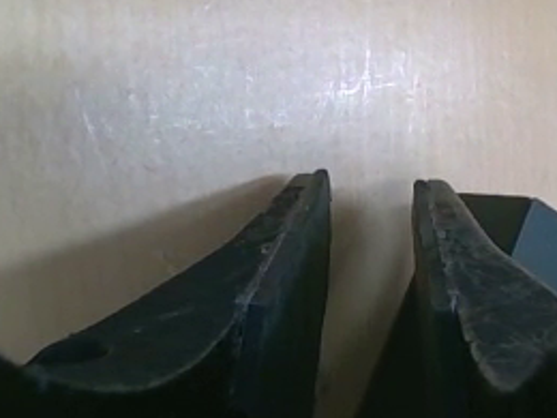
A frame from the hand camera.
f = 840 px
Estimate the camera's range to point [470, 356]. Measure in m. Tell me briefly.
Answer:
Approximately 0.072m.
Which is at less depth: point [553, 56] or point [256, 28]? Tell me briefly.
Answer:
point [256, 28]
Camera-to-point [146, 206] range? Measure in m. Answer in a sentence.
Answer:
Its depth is about 0.141m.
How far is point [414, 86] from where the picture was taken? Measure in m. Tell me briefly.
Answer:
Roughly 0.162m from the viewpoint.
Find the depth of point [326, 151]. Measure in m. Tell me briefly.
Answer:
0.154m from the camera.
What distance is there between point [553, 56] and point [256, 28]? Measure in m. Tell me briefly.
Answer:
Looks like 0.071m.
